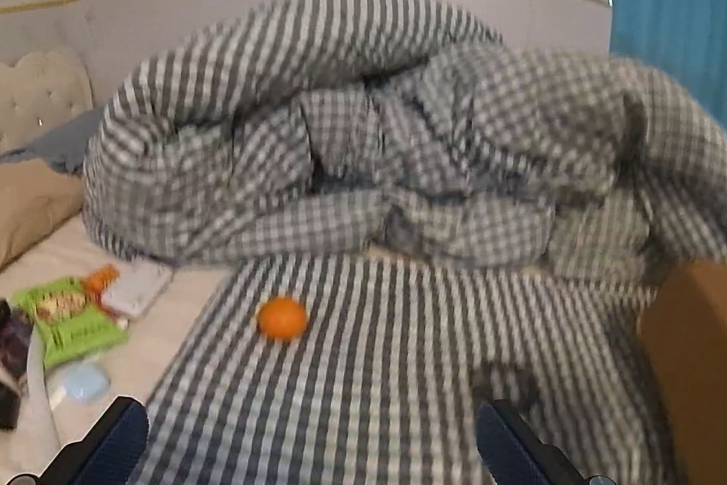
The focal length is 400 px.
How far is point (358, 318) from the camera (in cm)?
47.5
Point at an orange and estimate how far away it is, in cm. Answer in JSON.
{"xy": [283, 318], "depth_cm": 43.8}
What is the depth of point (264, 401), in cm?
37.3
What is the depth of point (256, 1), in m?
1.08
